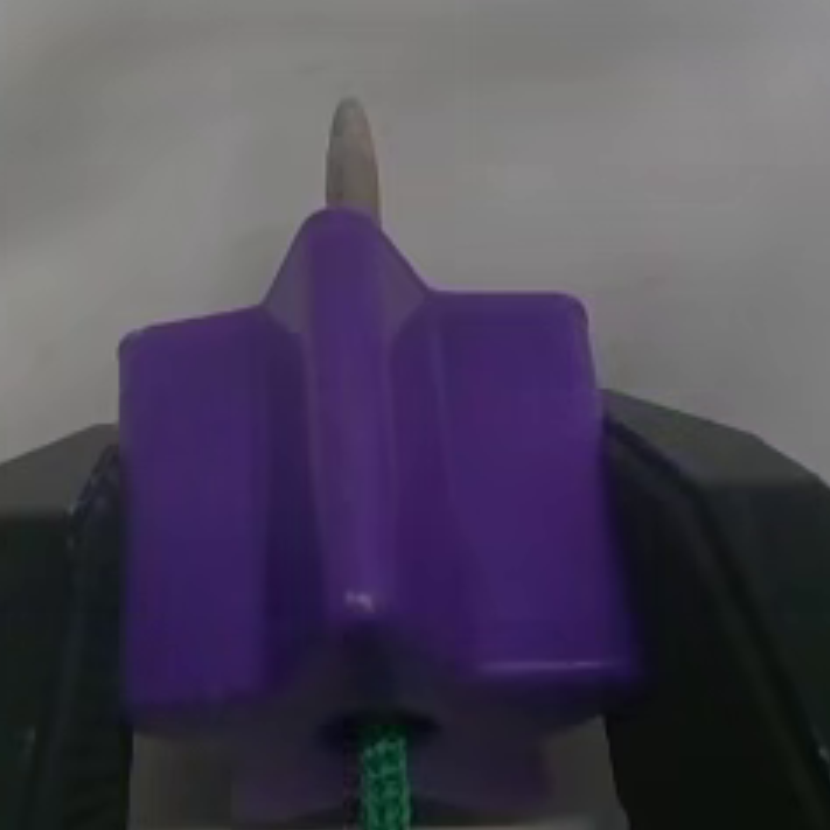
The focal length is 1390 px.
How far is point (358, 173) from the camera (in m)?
0.13
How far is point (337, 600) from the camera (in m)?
0.07
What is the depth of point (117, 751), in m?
0.08
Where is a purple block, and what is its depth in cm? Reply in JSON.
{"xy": [358, 453], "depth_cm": 7.8}
